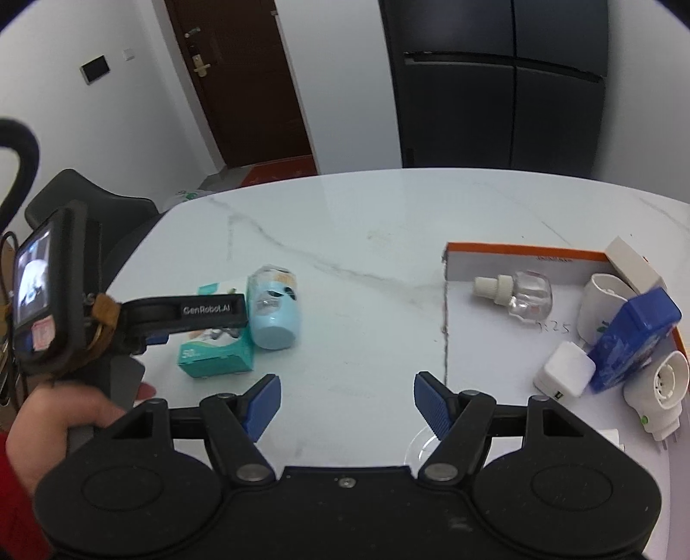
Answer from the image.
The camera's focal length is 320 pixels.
Which object, the spot at (497, 546) or the spot at (227, 165), has more distance to the camera?
spot at (227, 165)
The spot at (138, 413) — depth? Use millimeters.
73
Estimate how far from the lens the spot at (443, 141) is. Use millimeters.
1100
